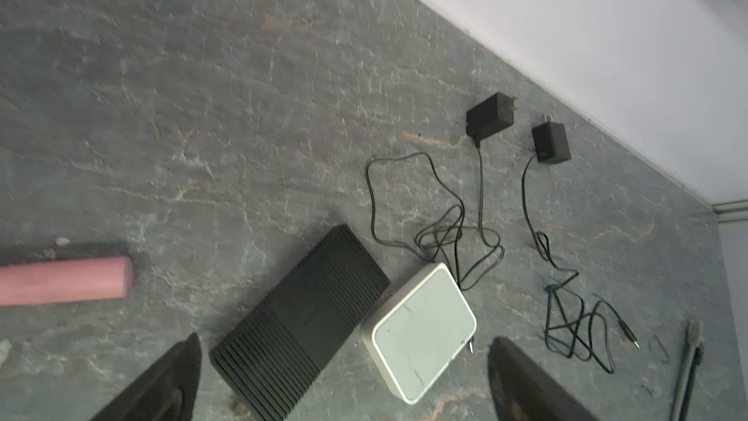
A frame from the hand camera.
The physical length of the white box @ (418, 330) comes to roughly 10.7cm.
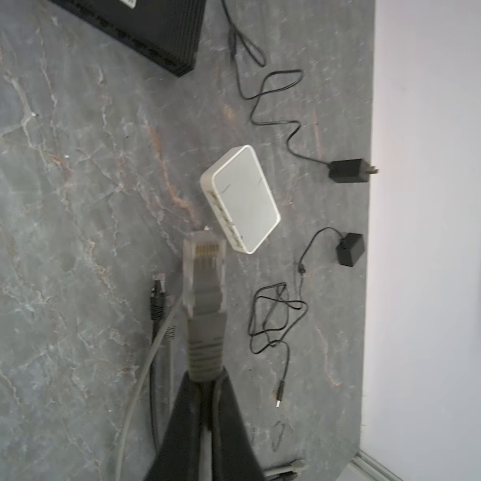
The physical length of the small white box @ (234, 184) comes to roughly 10.6cm.
